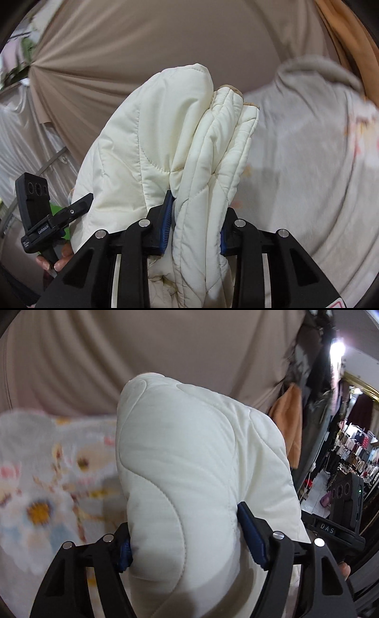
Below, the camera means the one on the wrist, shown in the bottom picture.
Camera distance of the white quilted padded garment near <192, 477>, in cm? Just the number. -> 9.3
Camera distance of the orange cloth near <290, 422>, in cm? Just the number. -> 69.6
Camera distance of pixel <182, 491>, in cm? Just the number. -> 8.7
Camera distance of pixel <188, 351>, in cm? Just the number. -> 44.7
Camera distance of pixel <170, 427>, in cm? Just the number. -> 10.4
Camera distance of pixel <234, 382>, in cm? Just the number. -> 63.8
